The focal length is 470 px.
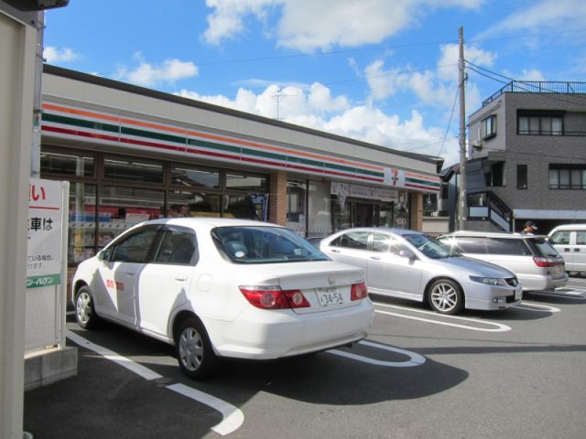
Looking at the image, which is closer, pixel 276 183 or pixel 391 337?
pixel 391 337

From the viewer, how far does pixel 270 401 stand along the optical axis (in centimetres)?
409

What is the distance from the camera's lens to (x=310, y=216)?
1502cm

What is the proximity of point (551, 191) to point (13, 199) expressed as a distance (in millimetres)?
33281

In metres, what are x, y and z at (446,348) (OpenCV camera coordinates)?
(1.93, 1.63, 5.90)

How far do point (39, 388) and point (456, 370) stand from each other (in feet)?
13.5

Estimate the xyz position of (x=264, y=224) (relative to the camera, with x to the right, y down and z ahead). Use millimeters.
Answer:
(-339, 59, 5512)

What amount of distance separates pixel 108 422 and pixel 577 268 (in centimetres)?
1553

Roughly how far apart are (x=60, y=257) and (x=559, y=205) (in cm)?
3229

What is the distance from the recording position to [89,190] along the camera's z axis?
9.65 meters

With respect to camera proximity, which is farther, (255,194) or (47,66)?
(255,194)

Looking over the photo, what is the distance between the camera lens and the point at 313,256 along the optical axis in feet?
16.7

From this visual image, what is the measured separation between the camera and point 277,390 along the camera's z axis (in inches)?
171

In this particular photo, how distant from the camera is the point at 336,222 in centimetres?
1612

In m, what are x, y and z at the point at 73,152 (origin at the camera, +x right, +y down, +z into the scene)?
(-4.37, -1.34, 9.36)

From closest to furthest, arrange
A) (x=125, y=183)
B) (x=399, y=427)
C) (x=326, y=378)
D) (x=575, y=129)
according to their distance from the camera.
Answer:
1. (x=399, y=427)
2. (x=326, y=378)
3. (x=125, y=183)
4. (x=575, y=129)

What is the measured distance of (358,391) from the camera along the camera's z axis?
4336mm

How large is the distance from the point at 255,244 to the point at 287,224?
354 inches

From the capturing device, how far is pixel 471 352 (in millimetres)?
5762

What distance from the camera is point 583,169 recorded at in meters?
30.7

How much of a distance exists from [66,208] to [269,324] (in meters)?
2.32

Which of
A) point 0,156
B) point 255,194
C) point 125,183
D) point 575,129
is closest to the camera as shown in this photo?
point 0,156

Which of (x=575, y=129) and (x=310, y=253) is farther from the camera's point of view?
(x=575, y=129)
